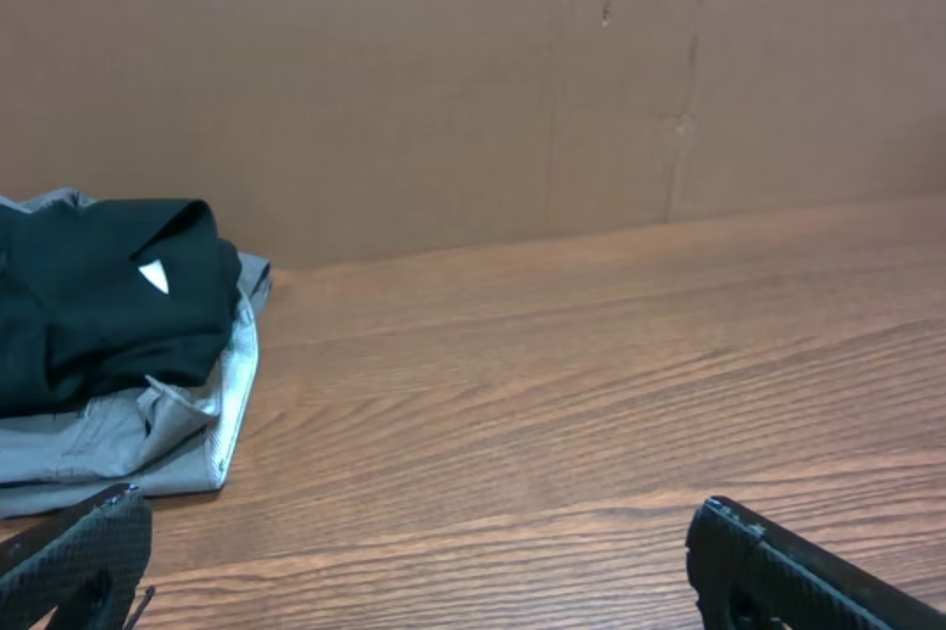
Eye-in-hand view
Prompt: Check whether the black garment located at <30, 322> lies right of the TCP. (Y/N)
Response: N

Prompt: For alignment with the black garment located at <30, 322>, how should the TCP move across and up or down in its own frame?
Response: left: 0.229m, then down: 0.075m

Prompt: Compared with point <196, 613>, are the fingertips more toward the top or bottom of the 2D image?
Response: top

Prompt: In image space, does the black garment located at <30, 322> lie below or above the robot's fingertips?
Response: above

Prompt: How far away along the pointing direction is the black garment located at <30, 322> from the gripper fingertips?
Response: 0.221m

